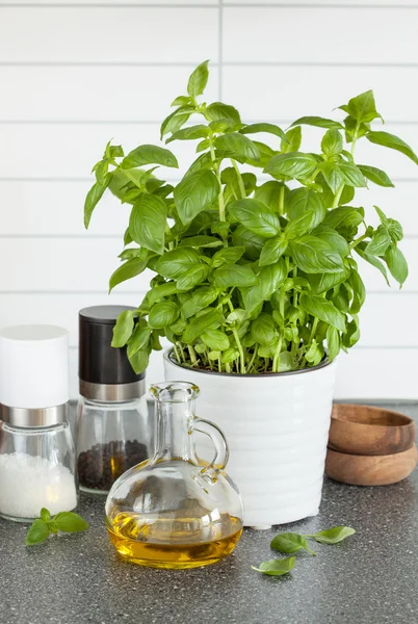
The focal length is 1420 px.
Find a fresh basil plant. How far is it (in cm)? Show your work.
Pixel: (250, 236)
Edges: (112, 286), (415, 161)
Size in the image = sqrt((415 - 112)**2 + (286 - 161)**2) = 328 px
True size ~ 24.8 cm
Distance = focal length * true size / size in the image = 1420 * 24.8 / 328 = 107.4 cm
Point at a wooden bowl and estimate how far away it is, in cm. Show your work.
Pixel: (369, 431)
Edges: (331, 426), (414, 435)
Size in the image = sqrt((414 - 331)**2 + (435 - 426)**2) = 83 px
True size ~ 7.2 cm
Distance = focal length * true size / size in the image = 1420 * 7.2 / 83 = 123.2 cm
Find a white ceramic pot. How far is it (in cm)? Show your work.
Pixel: (268, 435)
Edges: (168, 349), (310, 514)
Size in the image = sqrt((310 - 168)**2 + (514 - 349)**2) = 218 px
True size ~ 16.8 cm
Distance = focal length * true size / size in the image = 1420 * 16.8 / 218 = 109.4 cm
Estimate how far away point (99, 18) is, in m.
1.444
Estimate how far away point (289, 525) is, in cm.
113.6
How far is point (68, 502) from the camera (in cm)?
114.3
